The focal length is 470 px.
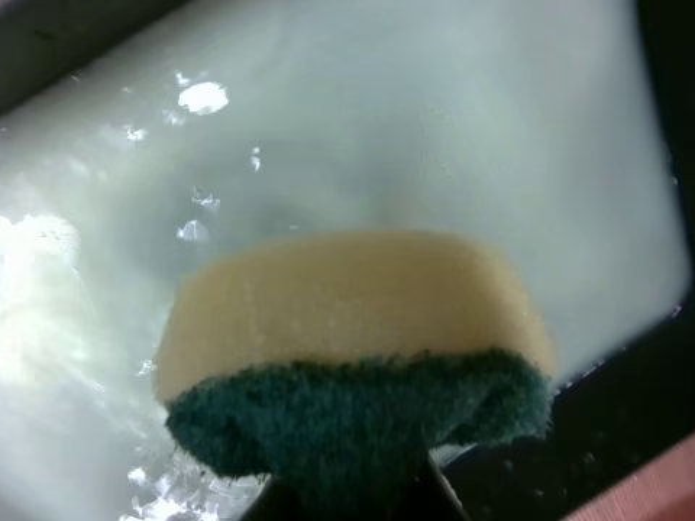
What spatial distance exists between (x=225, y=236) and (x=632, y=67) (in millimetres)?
131

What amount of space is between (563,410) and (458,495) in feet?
0.16

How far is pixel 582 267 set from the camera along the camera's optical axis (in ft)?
0.53

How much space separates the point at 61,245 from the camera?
122 mm

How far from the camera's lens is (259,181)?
12.8cm

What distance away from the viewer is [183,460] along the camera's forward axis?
0.501ft

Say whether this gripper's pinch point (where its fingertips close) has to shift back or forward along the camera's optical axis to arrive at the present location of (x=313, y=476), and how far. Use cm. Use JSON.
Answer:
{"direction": "back", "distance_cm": 2.9}

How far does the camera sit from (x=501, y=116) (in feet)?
0.45

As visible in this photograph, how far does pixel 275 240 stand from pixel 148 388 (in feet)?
0.19

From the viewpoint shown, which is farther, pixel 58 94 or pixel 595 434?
pixel 595 434

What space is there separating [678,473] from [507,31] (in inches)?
8.90

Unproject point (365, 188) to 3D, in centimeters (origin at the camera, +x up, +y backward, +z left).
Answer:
(2.0, -13.5, -0.5)

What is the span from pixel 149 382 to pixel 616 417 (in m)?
0.15

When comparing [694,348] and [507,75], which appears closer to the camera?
[507,75]

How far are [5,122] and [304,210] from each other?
73 millimetres

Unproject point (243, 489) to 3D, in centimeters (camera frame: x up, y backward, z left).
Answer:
(-7.9, -16.2, 3.6)

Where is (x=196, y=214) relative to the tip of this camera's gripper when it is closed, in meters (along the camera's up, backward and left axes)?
(0.046, -0.032, 0.042)

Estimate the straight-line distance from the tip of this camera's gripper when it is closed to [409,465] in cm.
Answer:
2.9

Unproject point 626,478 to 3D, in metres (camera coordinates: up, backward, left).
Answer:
(-0.070, -0.147, -0.090)

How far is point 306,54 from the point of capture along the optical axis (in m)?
0.12

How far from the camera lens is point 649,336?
17.4 cm

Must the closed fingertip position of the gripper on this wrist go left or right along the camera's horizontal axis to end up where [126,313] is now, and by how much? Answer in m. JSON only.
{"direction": "left", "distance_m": 0.063}

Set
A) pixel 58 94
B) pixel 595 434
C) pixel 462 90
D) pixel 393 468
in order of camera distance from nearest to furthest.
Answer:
pixel 393 468 → pixel 58 94 → pixel 462 90 → pixel 595 434

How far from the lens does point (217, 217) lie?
0.421 feet

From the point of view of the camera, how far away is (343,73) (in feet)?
0.40

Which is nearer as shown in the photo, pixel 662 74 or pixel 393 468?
pixel 393 468

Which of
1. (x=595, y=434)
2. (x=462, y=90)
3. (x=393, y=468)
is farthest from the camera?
(x=595, y=434)
